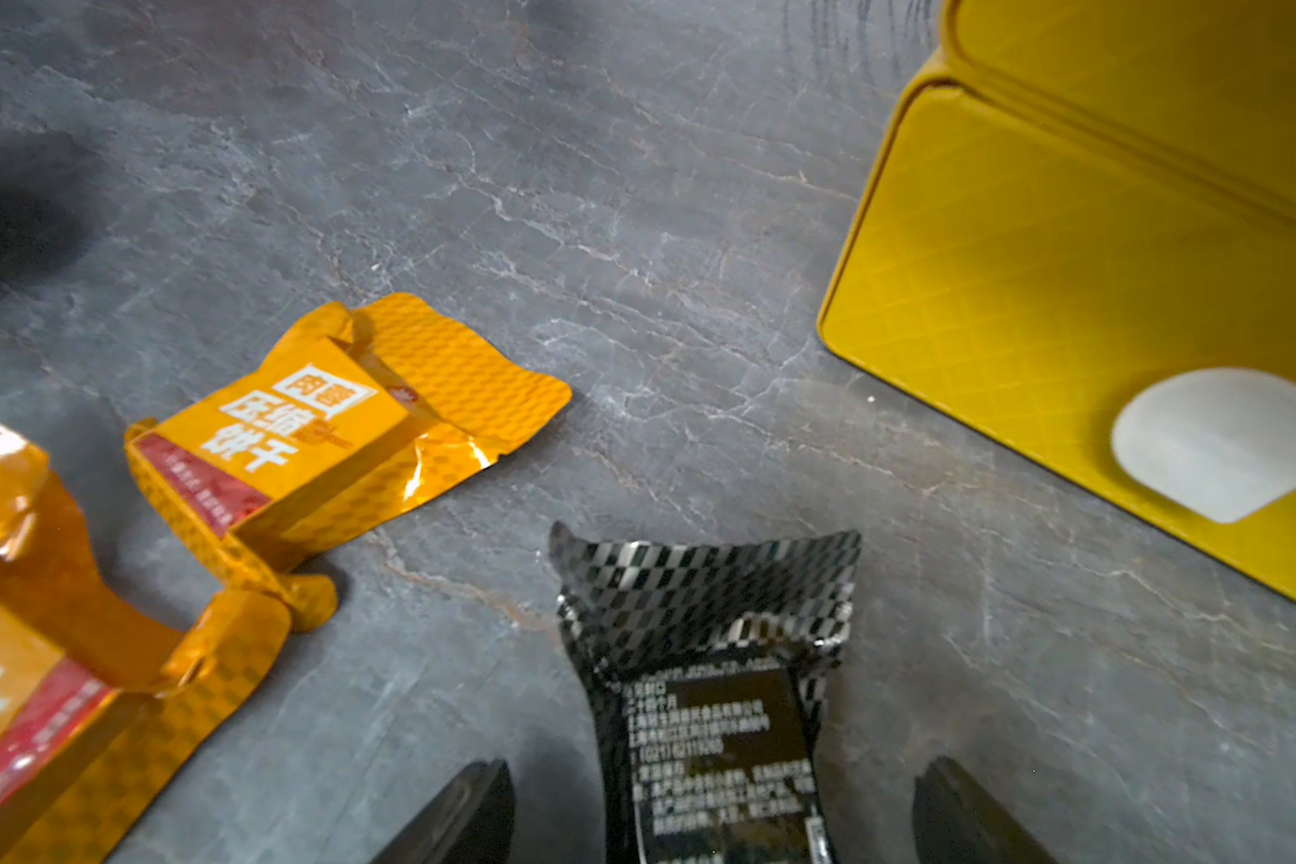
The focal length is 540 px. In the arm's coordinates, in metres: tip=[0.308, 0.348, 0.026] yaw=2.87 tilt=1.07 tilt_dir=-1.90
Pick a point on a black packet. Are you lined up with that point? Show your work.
Black packet: at (707, 708)
Going straight down, the gripper lands at: (716, 786)
Gap right in the image ≈ -0.002 m
Gap up in the image ≈ 0.011 m
Image right, in the arm's axes = (cos(yaw), sin(yaw)) = (cos(2.87), sin(2.87)) = (-0.963, 0.268)
Image up, in the arm's axes = (-sin(yaw), cos(yaw)) = (-0.268, -0.963)
Move = gap right * image right + gap up * image up = -0.002 * (-0.963, 0.268) + 0.011 * (-0.268, -0.963) = (-0.001, -0.011) m
Goal = tip + move = (0.308, 0.348) + (-0.001, -0.011) = (0.307, 0.337) m
Length of the move = sqrt((-0.001)^2 + (-0.011)^2) = 0.011 m
Lined up (within 0.02 m)? 0.011 < 0.02, so yes
